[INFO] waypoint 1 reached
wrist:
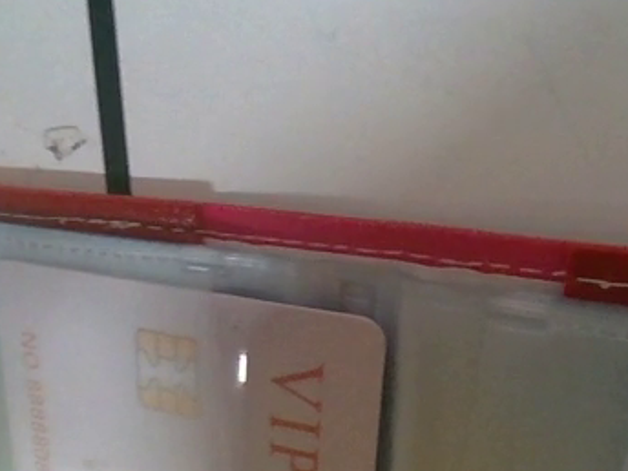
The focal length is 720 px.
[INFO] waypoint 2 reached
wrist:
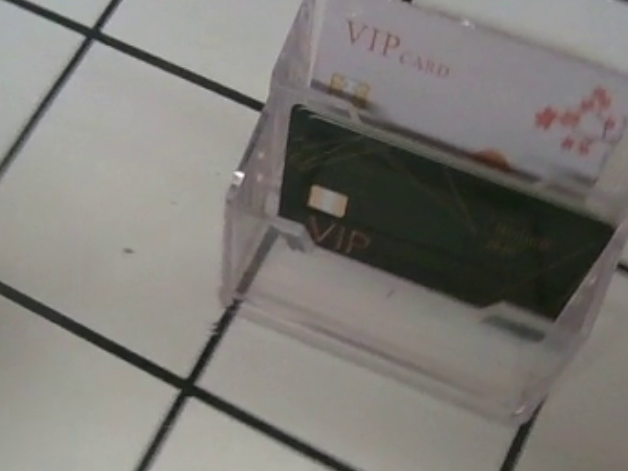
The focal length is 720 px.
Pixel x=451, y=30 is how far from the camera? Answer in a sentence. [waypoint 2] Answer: Looking through the camera, pixel x=451, y=30 is about 19.8 centimetres away.
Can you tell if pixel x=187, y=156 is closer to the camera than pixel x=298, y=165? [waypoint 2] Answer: nope
